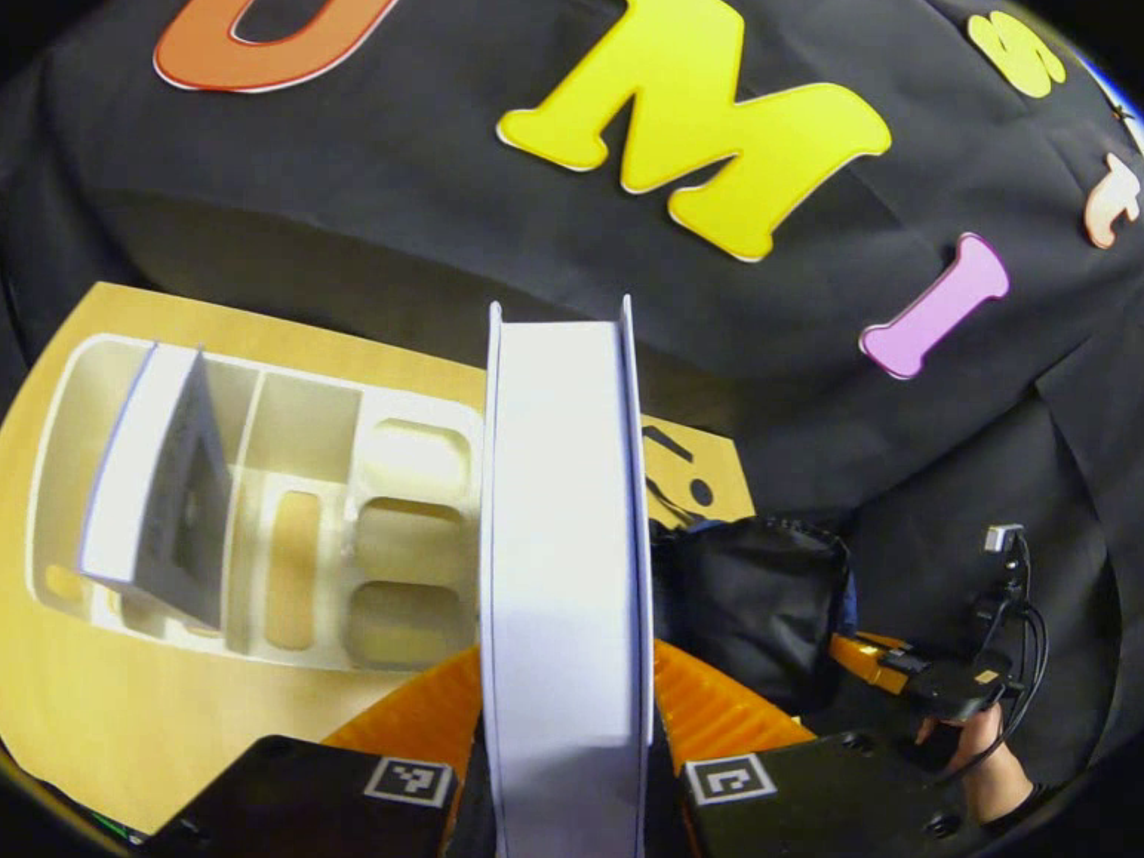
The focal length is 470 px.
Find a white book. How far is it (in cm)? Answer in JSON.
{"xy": [568, 720], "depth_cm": 9.3}
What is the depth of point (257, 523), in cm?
37.1
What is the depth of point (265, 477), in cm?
39.1
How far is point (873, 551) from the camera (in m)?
0.763
